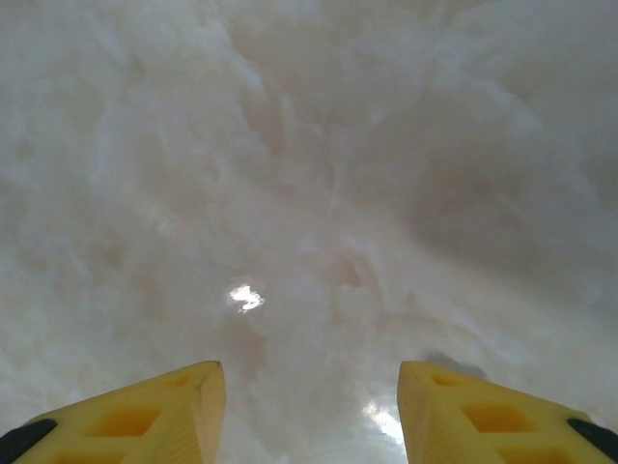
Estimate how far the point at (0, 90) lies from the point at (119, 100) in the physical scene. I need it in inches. 3.1 inches.
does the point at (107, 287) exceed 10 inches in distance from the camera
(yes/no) No.
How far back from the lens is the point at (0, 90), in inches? 7.5 inches.
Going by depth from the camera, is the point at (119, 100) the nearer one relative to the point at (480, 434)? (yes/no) No.
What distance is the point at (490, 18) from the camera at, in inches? 4.5 inches.
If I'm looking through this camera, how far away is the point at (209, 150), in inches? 6.0 inches.
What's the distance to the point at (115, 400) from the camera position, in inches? 2.8 inches.
